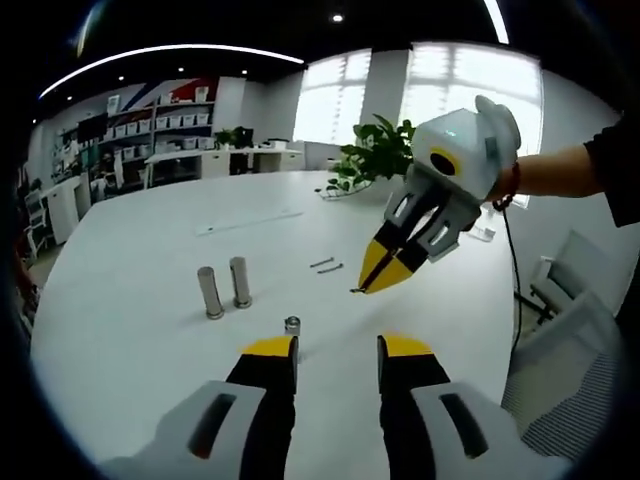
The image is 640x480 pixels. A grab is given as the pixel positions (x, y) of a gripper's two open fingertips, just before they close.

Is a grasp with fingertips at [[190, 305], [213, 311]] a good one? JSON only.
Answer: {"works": false, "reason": "misses"}

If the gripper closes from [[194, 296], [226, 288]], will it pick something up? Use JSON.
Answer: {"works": true}

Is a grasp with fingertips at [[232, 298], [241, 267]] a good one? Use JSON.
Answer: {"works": true}

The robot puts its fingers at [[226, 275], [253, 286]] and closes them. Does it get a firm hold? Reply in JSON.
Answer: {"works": true}

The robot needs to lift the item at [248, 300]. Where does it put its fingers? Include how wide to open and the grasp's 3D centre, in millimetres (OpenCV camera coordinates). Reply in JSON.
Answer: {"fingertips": [[223, 282], [256, 281]], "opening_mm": 43, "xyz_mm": [-114, 47, 240]}

